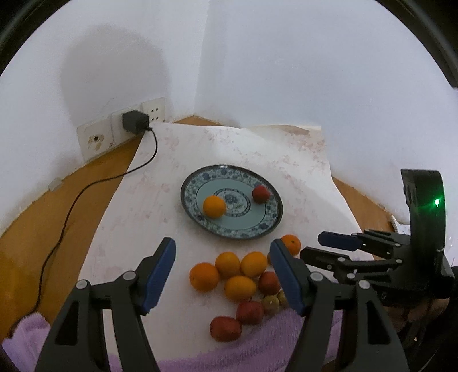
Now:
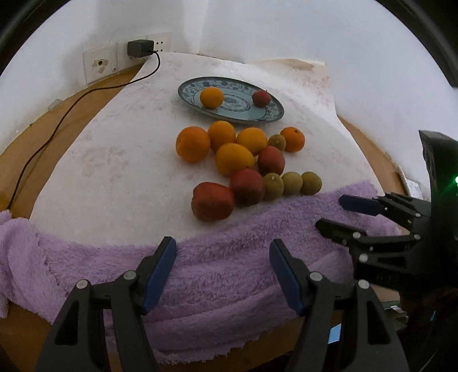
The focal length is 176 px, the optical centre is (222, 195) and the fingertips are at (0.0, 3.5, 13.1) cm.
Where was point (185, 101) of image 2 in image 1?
[189, 212]
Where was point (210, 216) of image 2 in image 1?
[225, 340]
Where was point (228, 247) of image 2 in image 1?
[239, 356]
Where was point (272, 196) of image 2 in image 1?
[270, 313]
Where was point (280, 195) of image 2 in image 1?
[276, 310]
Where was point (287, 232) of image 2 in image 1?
[280, 337]
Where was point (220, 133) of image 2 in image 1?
[226, 263]
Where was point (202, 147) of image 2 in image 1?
[212, 282]
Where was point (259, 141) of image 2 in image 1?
[259, 264]
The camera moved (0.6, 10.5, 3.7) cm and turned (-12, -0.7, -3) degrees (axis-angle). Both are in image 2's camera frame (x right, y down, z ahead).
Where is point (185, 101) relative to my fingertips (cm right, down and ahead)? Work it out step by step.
Same point in image 1: (189, 212)
Lens distortion: too large to triangulate
Estimated depth ≈ 21.1 cm
Right of the camera ≈ -5.1 cm
Down from the camera ≈ -12.9 cm
Offset = (right, down, depth) − fingertips = (-5.1, -12.9, 21.1) − (0.0, 3.5, 13.1) = (-5.1, -16.4, 8.0) cm
Would closing now pinch that exact spot? no
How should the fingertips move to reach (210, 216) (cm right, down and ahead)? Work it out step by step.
Same point in image 1: (225, 340)
Lens distortion: too large to triangulate
Estimated depth ≈ 13.0 cm
Right of the camera = (x − centre x) × depth ÷ focal length = (210 − 222) × 13.0 ÷ 176 = -0.9 cm
Down from the camera = (y − centre y) × depth ÷ focal length = (216 − 195) × 13.0 ÷ 176 = 1.6 cm
Offset = (right, down, depth) − fingertips = (-0.9, 1.6, 13.0) − (0.0, 3.5, 13.1) = (-0.9, -1.9, -0.1) cm
Would closing now pinch that exact spot? no
